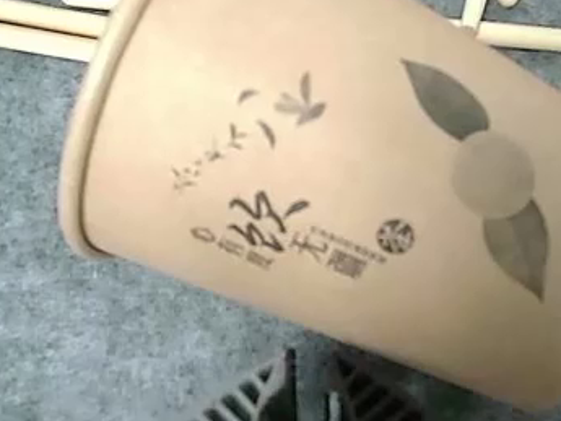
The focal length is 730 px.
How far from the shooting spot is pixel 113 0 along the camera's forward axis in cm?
17.9

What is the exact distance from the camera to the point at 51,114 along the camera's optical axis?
0.171 metres

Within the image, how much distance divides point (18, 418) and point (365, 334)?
0.257ft

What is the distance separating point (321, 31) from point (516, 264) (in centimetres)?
4.1

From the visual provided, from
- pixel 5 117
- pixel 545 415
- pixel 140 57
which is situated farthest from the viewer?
pixel 5 117

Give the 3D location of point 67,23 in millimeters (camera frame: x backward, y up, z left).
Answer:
(-176, 43, 48)

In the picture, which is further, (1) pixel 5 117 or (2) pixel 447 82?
(1) pixel 5 117

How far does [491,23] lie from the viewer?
166mm

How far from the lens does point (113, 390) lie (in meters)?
0.149

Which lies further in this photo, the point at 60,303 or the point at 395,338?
the point at 60,303

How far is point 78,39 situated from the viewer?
175 mm

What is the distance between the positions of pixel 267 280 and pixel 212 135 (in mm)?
23

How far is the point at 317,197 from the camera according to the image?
0.098 meters

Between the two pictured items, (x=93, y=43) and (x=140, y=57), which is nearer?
(x=140, y=57)

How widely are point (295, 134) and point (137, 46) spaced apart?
2.2 centimetres

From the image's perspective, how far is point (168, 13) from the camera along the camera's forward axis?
3.75 inches

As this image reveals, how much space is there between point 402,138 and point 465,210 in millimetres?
13

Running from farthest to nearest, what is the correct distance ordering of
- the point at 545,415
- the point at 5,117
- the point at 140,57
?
the point at 5,117 → the point at 545,415 → the point at 140,57

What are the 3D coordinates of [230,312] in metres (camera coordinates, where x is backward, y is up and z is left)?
(-0.153, -0.021, 0.010)

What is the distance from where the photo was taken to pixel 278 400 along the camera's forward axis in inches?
4.44

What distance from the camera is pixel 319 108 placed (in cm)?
9.6

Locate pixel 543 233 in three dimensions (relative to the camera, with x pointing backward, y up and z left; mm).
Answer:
(-97, -3, -36)
